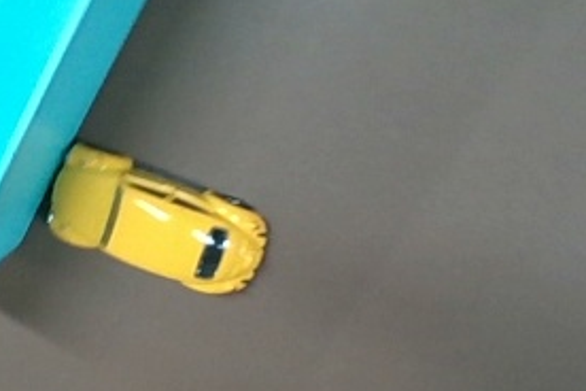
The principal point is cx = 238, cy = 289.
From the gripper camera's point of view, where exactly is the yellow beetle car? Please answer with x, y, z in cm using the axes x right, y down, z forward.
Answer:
(-3.1, -2.9, 39.4)
